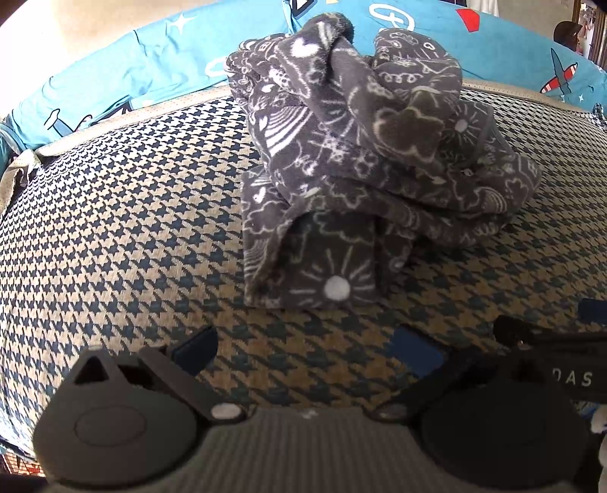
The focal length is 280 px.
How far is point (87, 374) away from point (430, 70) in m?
0.27

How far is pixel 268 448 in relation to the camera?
48 millimetres

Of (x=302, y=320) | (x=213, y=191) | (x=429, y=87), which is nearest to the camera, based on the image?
(x=429, y=87)

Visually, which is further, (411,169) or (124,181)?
(124,181)

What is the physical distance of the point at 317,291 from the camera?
179 millimetres

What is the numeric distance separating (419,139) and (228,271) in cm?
15.9

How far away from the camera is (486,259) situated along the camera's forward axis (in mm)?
203

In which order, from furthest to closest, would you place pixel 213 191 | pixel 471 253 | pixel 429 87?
1. pixel 213 191
2. pixel 471 253
3. pixel 429 87

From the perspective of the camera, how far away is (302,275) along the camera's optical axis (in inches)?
7.08

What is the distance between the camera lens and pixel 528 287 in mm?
186

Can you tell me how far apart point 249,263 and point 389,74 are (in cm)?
18.1

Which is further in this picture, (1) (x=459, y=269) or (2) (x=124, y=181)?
(2) (x=124, y=181)

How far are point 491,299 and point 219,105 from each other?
41.5cm

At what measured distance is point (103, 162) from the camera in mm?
311

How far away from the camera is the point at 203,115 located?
349 mm

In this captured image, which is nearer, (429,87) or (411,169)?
(429,87)

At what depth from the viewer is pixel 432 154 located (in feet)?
0.39

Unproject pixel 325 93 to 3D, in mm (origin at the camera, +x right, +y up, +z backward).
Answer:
(9, 98, -144)

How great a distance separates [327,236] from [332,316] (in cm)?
5.2

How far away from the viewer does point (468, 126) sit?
0.23 meters

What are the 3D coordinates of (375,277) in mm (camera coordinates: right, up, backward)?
(43, -11, -180)

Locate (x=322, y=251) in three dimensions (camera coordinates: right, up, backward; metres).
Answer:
(0.008, 0.005, -0.178)

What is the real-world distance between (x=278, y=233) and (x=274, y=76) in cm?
12.9
